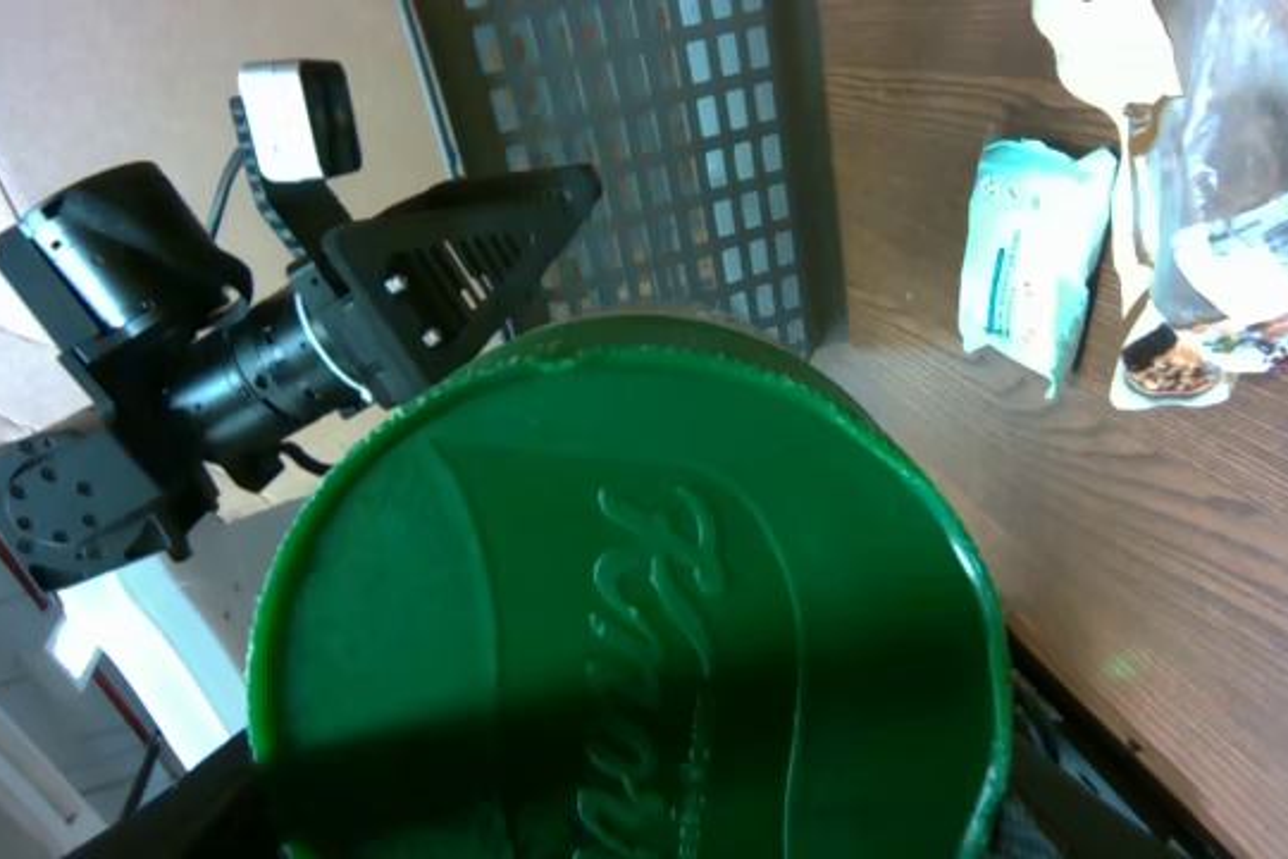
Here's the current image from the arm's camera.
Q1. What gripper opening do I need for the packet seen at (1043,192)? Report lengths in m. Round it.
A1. About 0.07 m.

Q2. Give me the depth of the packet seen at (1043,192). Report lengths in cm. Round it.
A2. About 36 cm.

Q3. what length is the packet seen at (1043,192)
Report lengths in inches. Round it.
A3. About 4 in.

